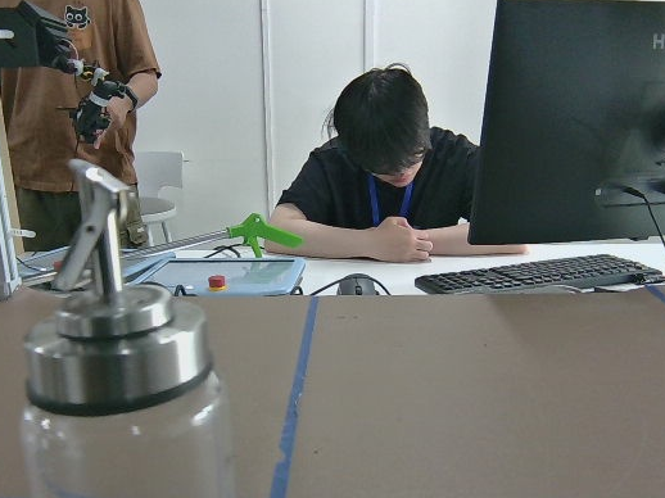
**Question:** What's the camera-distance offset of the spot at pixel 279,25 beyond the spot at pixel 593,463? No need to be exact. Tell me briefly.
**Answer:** Looks like 209 cm.

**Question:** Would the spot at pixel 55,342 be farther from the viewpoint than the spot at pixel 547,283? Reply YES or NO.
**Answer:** NO

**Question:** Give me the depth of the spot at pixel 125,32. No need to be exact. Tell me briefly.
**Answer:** Estimated at 182 cm.

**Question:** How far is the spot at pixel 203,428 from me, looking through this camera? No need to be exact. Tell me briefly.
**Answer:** Depth: 16 cm.

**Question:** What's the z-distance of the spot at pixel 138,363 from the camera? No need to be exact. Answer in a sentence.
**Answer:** It's 15 cm away.

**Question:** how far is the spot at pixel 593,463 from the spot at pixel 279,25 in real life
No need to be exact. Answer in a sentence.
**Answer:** That's roughly 238 cm.

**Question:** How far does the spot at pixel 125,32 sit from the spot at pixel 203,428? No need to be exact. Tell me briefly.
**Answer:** Straight line: 190 cm.

